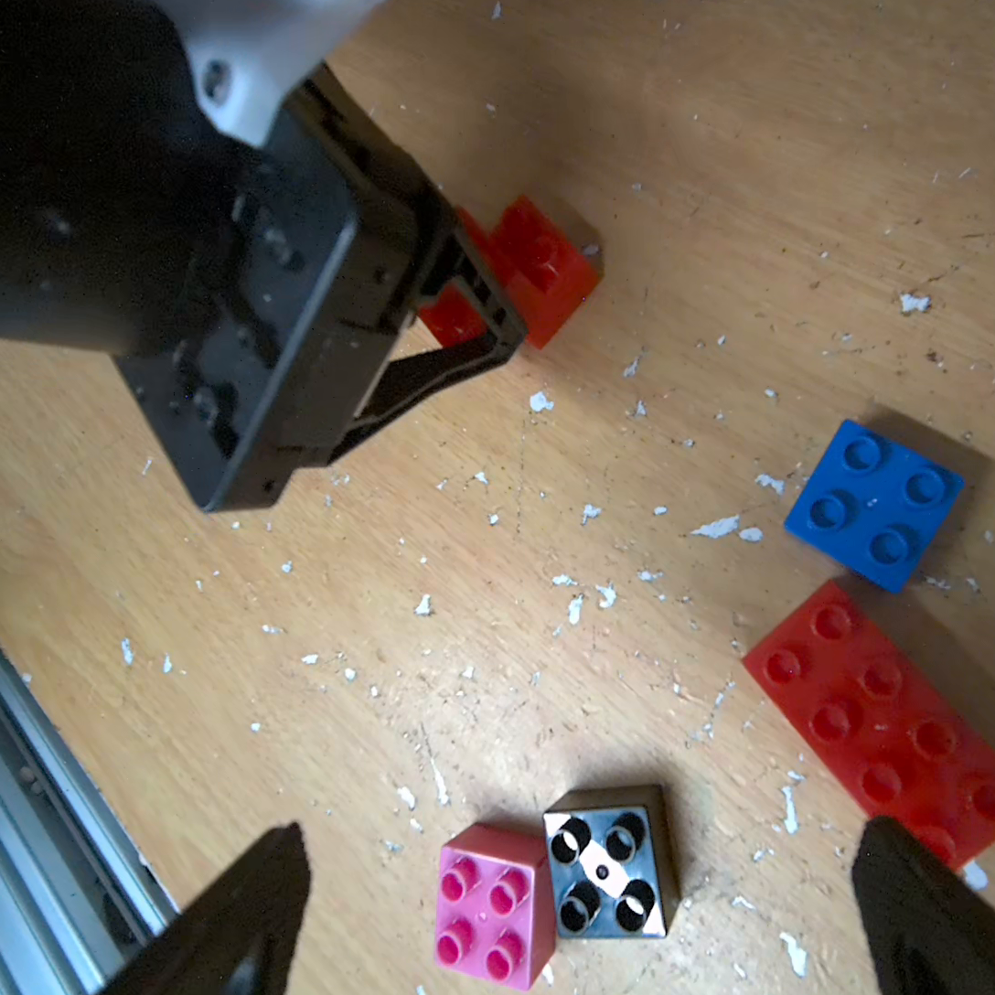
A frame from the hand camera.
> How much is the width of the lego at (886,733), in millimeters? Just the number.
31
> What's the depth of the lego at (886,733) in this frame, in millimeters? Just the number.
150
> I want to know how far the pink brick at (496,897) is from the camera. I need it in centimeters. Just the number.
17.6
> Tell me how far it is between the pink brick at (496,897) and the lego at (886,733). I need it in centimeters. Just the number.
11.4
